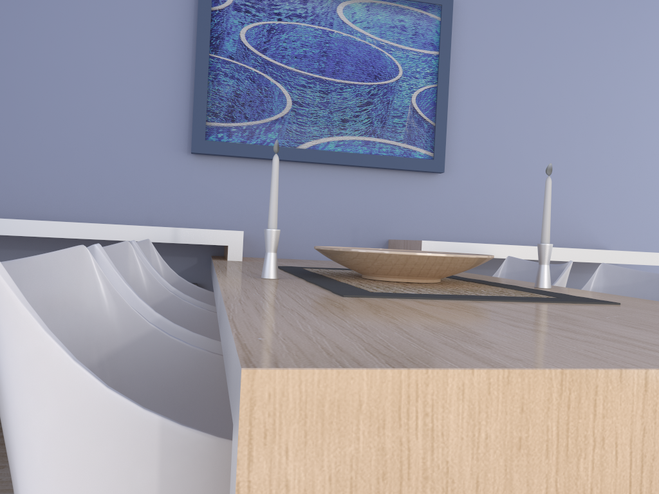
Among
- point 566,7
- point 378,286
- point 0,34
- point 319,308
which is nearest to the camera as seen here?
point 319,308

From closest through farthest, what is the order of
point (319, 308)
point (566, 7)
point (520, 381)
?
point (520, 381) < point (319, 308) < point (566, 7)

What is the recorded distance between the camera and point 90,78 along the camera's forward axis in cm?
260

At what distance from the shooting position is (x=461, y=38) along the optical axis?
9.77 ft

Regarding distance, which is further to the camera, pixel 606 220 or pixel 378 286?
pixel 606 220

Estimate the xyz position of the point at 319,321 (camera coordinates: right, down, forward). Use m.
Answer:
(-0.01, 0.09, 0.72)

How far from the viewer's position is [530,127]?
307cm

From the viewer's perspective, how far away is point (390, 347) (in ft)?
1.86

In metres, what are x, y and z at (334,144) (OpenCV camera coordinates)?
(0.03, -0.50, 2.78)

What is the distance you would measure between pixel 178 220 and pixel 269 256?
1.41 metres

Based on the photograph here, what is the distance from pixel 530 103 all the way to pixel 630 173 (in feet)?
2.37

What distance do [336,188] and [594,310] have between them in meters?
1.91

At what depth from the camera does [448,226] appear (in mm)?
2987

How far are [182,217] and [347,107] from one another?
957 mm

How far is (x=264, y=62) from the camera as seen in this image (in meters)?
2.70

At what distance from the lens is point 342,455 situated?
0.46 meters

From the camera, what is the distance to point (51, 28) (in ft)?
8.40

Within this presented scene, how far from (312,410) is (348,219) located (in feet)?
7.97

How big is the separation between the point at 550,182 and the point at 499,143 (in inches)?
60.5

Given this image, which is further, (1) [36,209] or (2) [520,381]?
(1) [36,209]

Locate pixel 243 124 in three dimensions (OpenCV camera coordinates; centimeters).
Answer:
(-40, -58, 268)

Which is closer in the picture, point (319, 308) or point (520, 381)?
point (520, 381)

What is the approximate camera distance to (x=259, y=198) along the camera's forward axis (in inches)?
109
